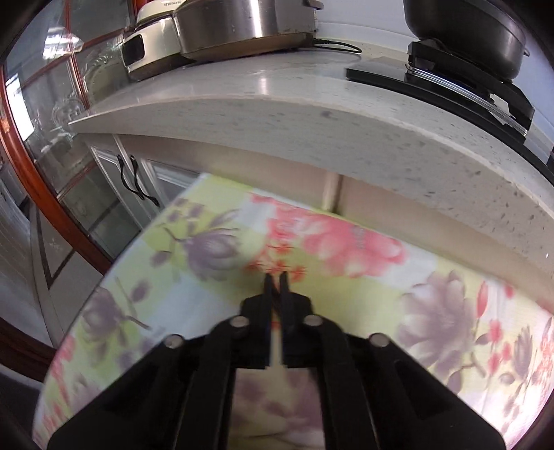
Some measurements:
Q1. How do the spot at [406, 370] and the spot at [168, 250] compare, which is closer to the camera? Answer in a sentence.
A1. The spot at [406, 370] is closer to the camera.

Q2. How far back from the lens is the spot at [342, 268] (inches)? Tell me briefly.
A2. Depth: 5.5 inches.

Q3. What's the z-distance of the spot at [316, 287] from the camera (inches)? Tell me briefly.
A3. About 5.2 inches.

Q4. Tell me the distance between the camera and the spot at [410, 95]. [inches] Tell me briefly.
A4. 4.4 inches, roughly.

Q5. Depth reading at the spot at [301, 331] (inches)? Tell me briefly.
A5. Approximately 3.2 inches.

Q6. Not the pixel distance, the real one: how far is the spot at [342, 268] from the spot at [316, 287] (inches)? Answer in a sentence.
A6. It comes to 0.9 inches.

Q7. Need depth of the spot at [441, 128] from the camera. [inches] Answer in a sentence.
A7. Its depth is about 3.0 inches.

